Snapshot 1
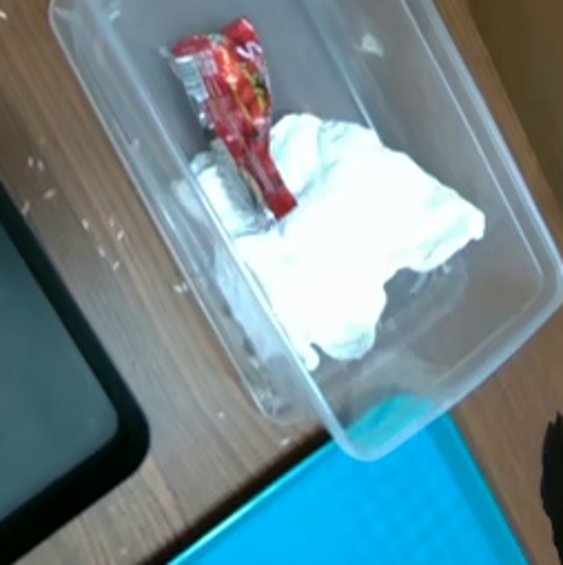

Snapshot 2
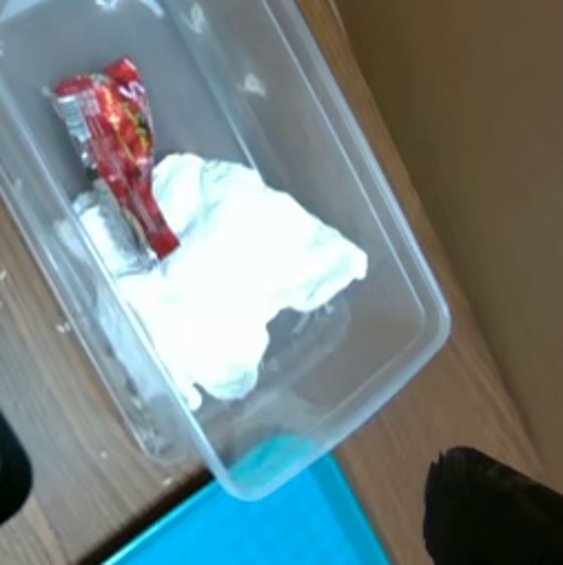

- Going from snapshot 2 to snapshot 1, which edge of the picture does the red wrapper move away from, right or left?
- left
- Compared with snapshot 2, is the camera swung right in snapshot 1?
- no
